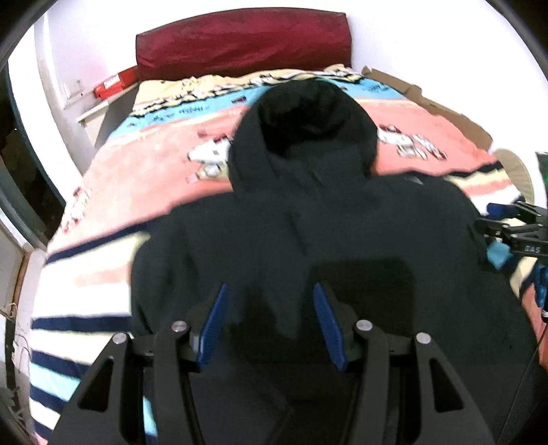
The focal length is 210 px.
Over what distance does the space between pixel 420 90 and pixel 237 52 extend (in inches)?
42.26

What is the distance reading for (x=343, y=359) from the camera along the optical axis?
0.06 meters

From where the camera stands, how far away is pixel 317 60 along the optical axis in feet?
3.47

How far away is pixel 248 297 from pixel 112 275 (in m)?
0.25

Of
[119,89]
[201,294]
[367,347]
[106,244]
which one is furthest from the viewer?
[119,89]

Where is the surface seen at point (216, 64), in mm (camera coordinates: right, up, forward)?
(-337, 1023, 964)

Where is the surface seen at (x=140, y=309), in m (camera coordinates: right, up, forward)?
(-0.126, -0.076, 0.164)

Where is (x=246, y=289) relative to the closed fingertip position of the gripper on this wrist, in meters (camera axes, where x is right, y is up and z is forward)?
(-0.019, -0.012, 0.032)

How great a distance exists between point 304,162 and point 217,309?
11.88 inches

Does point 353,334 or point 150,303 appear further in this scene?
point 150,303

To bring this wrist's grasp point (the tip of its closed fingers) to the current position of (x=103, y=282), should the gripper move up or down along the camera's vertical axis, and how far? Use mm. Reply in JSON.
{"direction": "down", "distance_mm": 48}

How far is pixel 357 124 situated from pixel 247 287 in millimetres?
415

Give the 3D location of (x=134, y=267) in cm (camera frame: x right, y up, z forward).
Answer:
(-13.8, -3.7, 17.7)

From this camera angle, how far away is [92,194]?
16.22 inches

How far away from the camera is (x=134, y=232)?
0.989ft

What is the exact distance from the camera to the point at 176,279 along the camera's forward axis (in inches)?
6.39

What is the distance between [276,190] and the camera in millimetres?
300

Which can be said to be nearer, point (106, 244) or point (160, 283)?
point (160, 283)

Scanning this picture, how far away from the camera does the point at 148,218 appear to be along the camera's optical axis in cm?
31.7

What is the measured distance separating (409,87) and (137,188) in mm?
1292

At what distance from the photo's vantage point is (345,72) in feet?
3.24

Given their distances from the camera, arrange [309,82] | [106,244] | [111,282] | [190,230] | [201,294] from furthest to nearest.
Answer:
[309,82] > [106,244] > [111,282] > [190,230] > [201,294]

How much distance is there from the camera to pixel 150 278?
0.17 m

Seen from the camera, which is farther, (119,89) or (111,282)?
(119,89)

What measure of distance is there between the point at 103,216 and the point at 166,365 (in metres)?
0.44

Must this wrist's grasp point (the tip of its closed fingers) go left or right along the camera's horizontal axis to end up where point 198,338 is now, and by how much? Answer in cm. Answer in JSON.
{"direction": "left", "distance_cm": 2.8}

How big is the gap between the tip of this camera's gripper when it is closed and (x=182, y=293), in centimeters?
8.1
